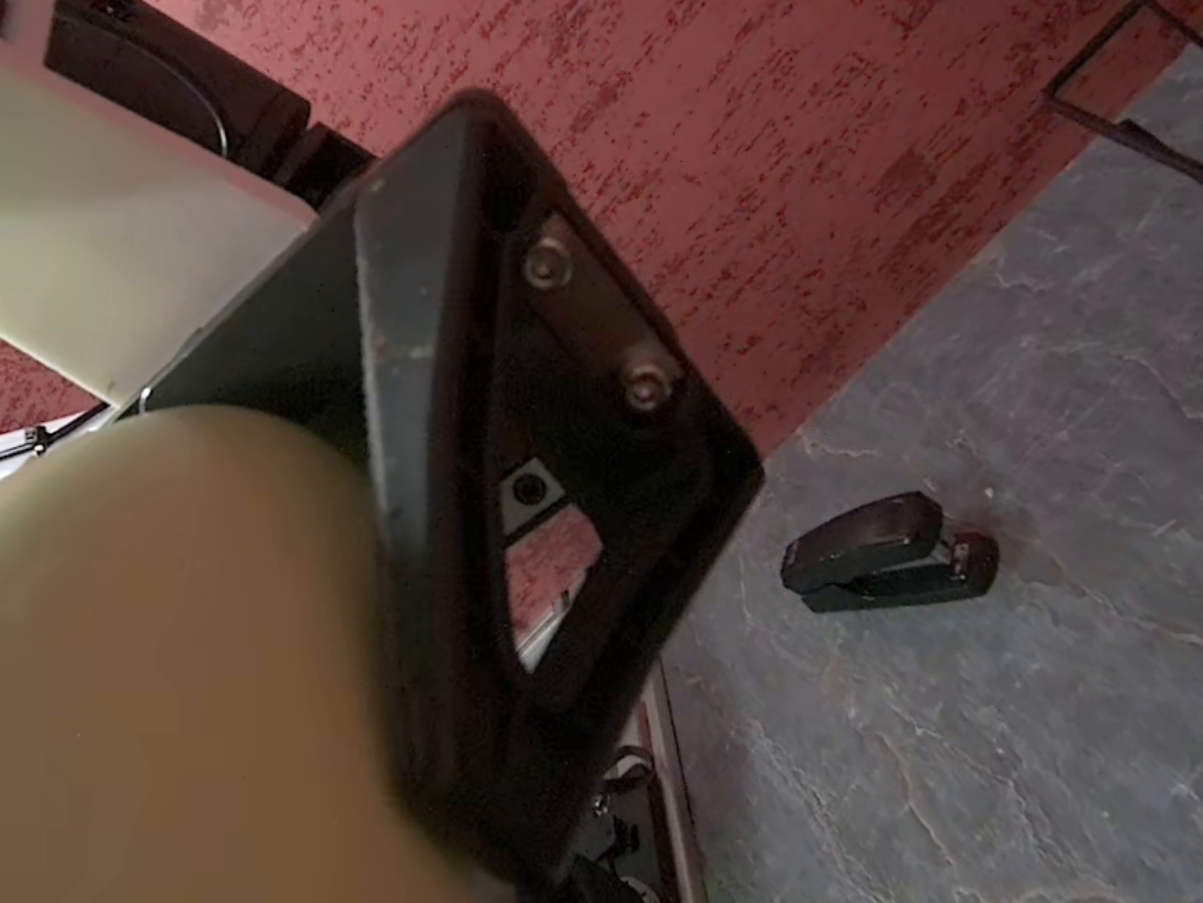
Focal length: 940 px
Let me know the length of the black stapler at pixel x=886, y=555.
=> About 4.0 in
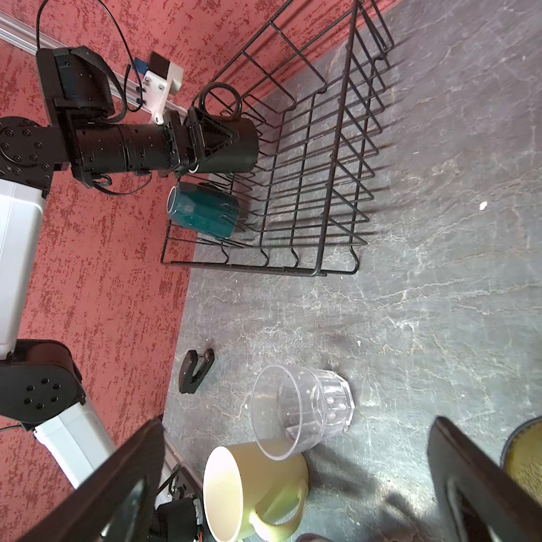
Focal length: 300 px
Let me know the length of the teal mug at pixel x=203, y=211.
=> About 4.9 in
